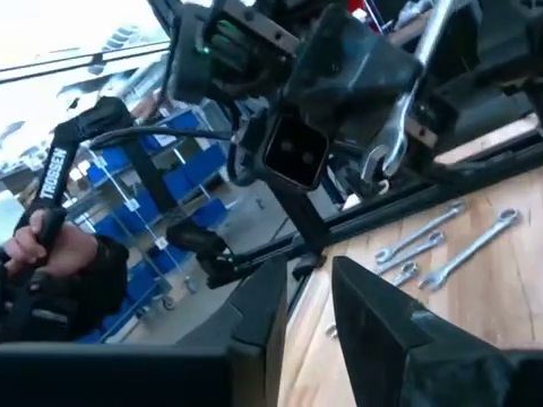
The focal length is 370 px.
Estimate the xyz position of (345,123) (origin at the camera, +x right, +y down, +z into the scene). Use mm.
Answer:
(46, -49, 225)

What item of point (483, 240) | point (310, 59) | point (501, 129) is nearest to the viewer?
point (310, 59)

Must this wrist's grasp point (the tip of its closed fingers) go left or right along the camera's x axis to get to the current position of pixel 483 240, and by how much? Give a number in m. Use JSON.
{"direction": "right", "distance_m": 0.201}

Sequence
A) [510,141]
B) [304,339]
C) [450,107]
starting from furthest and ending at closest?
[510,141], [304,339], [450,107]

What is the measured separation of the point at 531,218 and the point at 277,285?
37.0cm

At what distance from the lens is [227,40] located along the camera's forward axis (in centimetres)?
22.8

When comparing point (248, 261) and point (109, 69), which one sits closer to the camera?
point (248, 261)

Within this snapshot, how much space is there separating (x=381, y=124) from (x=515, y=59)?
28.6cm

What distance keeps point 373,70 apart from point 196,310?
303.4 cm

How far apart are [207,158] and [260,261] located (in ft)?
11.698

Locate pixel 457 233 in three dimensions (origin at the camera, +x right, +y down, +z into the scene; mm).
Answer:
(209, 34, 407)

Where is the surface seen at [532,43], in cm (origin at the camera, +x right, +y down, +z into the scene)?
(26.5, -16.2, 36.5)

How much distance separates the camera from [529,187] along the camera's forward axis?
396 millimetres

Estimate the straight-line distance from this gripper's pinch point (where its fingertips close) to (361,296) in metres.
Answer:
0.030

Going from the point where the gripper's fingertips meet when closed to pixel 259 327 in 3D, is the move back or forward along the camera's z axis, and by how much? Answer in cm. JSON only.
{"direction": "back", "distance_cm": 4.6}

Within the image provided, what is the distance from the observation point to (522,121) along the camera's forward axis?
0.542 m

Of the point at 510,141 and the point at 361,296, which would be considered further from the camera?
the point at 510,141

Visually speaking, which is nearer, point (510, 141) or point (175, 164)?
point (510, 141)

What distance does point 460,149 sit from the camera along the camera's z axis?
59.1cm

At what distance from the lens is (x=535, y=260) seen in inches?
11.98

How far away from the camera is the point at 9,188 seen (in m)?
3.784

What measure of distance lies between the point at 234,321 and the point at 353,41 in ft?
0.575

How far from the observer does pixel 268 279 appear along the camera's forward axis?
85mm

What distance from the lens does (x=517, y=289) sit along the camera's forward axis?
291 mm

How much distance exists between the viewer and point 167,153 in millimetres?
4046

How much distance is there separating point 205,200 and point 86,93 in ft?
5.903

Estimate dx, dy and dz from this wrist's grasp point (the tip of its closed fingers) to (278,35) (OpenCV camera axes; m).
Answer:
(-0.008, -0.121, 0.112)
